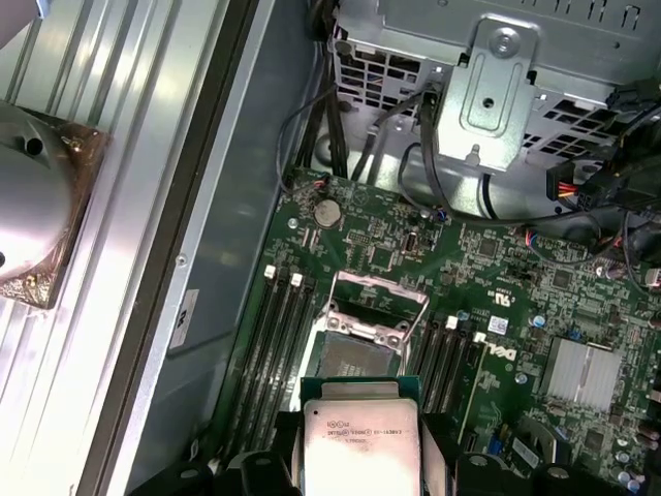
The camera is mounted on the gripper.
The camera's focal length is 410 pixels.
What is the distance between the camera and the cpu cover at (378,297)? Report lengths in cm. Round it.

approx. 31 centimeters

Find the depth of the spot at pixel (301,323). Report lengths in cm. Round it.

approx. 30 centimeters

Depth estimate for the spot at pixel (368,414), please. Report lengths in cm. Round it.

approx. 15 centimeters

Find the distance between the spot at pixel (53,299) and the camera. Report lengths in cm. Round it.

approx. 35 centimeters

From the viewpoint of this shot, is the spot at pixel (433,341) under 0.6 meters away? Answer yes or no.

yes

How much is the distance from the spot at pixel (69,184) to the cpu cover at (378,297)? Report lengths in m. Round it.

approx. 0.27 meters

